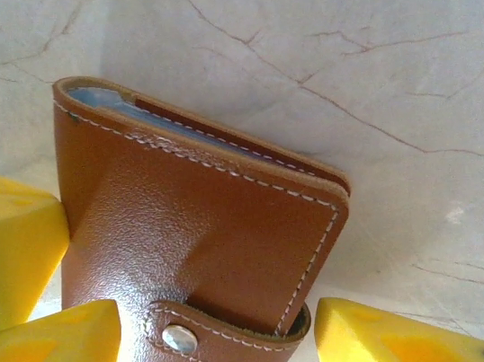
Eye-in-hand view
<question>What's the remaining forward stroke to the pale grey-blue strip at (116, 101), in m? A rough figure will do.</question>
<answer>0.02m</answer>
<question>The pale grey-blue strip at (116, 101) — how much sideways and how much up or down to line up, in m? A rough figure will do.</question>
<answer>left: 0.02m and up: 0.05m</answer>
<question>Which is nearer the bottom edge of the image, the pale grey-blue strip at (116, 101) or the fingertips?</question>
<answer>the fingertips</answer>
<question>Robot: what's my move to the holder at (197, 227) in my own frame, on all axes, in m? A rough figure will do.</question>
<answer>left: 0.00m, up: 0.03m and back: 0.00m</answer>
